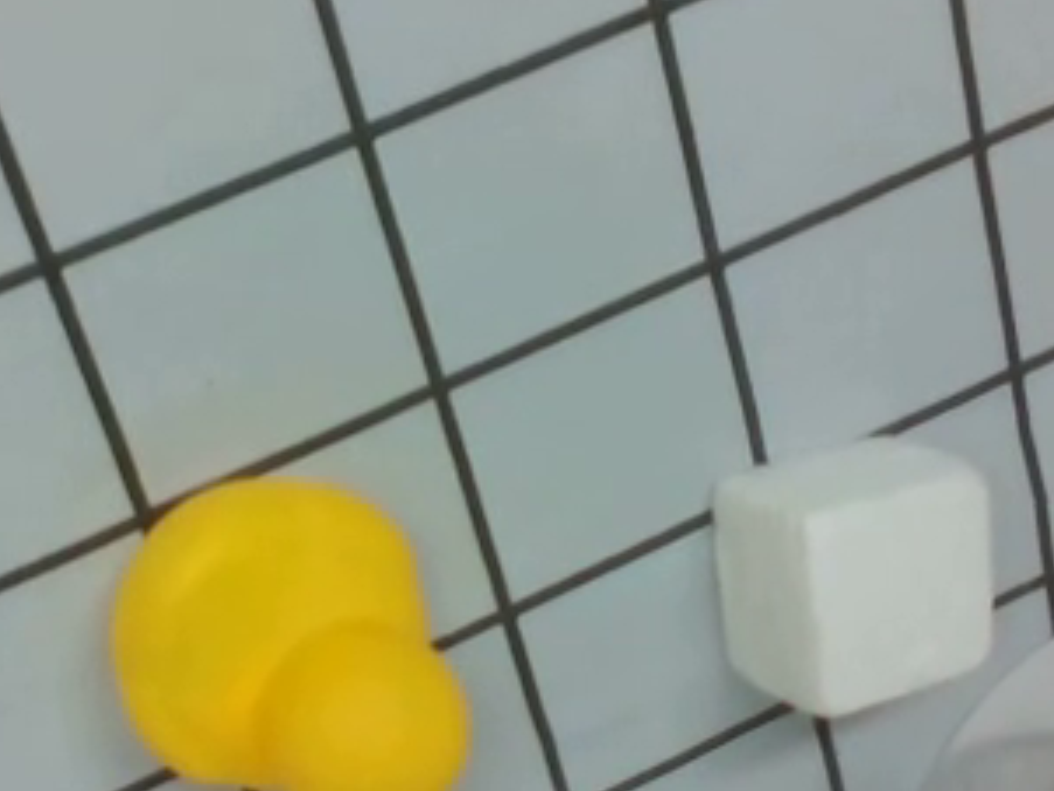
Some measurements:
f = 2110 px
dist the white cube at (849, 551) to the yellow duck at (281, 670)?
120 millimeters.
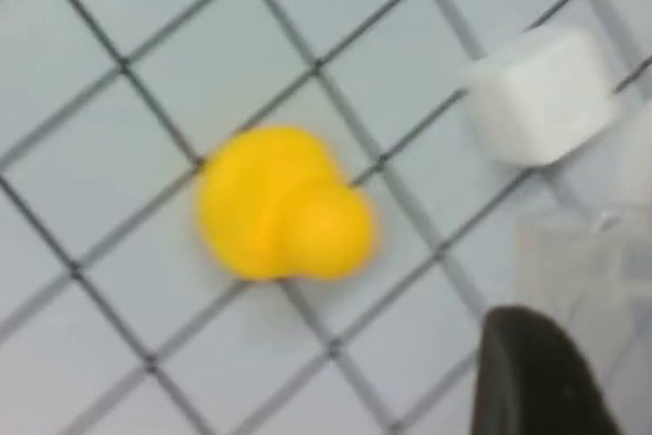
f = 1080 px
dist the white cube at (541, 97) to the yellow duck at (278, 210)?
122 millimeters.
